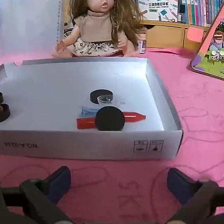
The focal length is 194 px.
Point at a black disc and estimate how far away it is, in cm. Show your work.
Location: (110, 118)
Edge pixels: (95, 118), (124, 118)
Apparent size = 124 - 95 = 29 px
Real size ~ 3.3 cm
Depth = focal length * real size / apparent size = 194 * 3.3 / 29 = 22.1 cm
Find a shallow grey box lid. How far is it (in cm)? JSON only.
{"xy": [61, 145], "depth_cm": 17.1}
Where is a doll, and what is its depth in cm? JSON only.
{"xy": [100, 26], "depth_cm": 44.4}
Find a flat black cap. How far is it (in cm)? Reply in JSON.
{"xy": [100, 95], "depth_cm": 27.9}
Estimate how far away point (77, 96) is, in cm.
28.2
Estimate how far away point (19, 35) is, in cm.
45.9
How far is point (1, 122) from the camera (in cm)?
22.6
